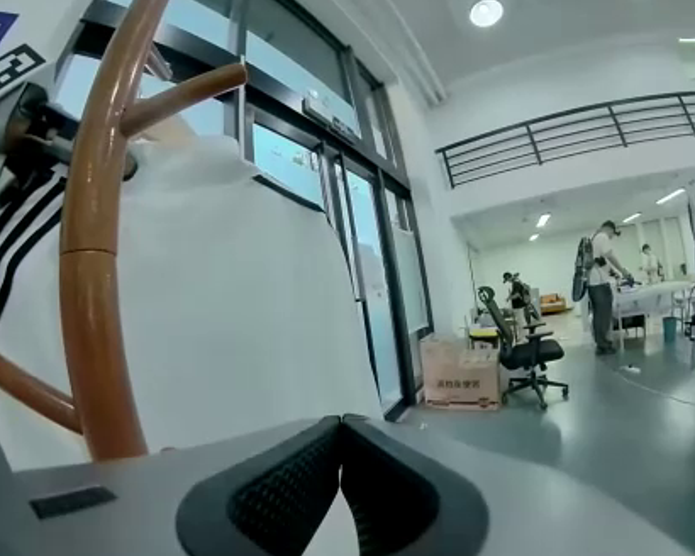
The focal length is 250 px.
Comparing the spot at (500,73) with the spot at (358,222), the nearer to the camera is the spot at (358,222).
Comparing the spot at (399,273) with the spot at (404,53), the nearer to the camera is the spot at (399,273).
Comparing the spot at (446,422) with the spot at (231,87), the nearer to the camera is the spot at (231,87).
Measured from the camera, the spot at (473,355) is 2.31 meters away.
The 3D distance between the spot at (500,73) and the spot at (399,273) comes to 4.38 meters.
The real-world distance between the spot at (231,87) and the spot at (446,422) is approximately 2.51 meters.
